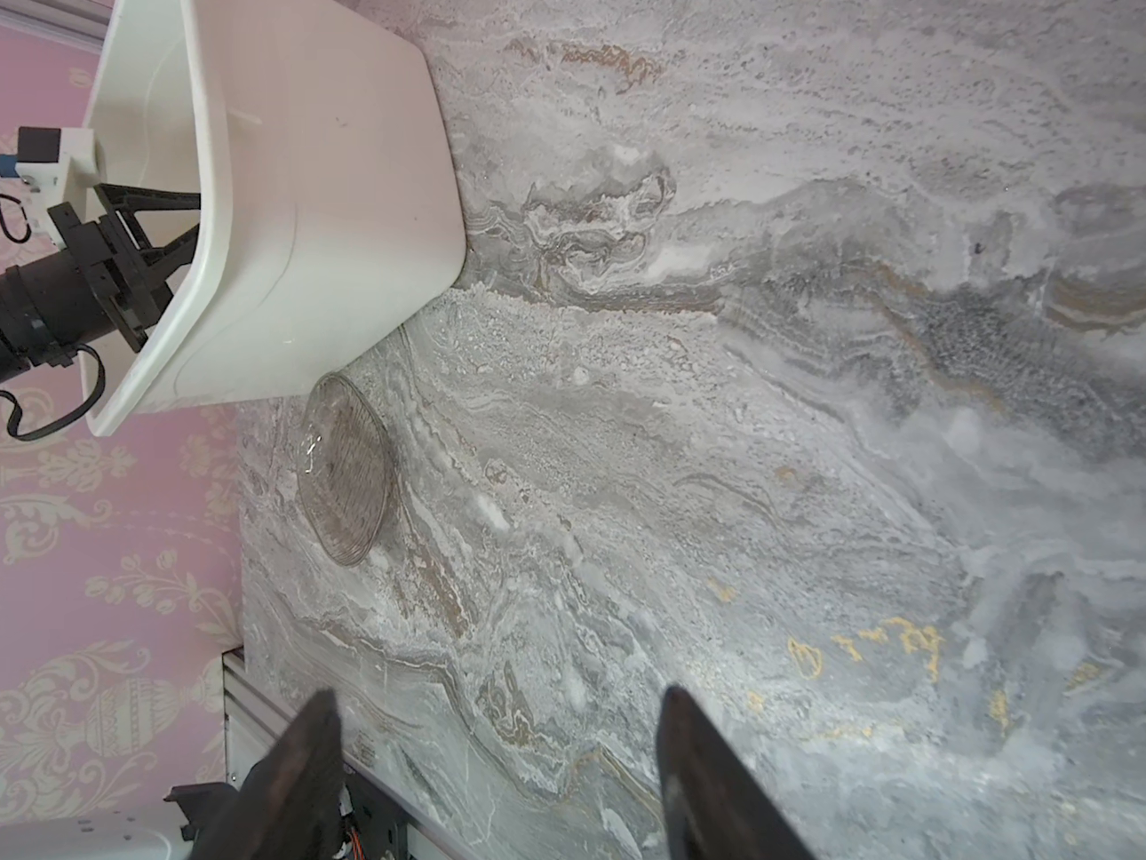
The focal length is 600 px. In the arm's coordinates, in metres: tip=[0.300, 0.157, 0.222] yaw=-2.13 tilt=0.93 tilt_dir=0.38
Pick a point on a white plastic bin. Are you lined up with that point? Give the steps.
White plastic bin: at (261, 103)
Spot straight below the gripper: (878, 526)
Error right in the picture ~ -0.234 m
Error up in the picture ~ 0.192 m
Picture right, in the arm's axes = (cos(yaw), sin(yaw)) = (cos(-2.13), sin(-2.13)) = (-0.531, -0.848)
Picture up, in the arm's axes = (-sin(yaw), cos(yaw)) = (0.848, -0.531)
Move = error right * picture right + error up * picture up = -0.234 * (-0.531, -0.848) + 0.192 * (0.848, -0.531) = (0.287, 0.096) m
Goal = tip + move = (0.300, 0.157) + (0.287, 0.096) = (0.587, 0.253) m
Length of the move = sqrt(0.287**2 + 0.096**2) = 0.303 m
Lined up (within 0.02 m)? 0.303 >= 0.02, so no
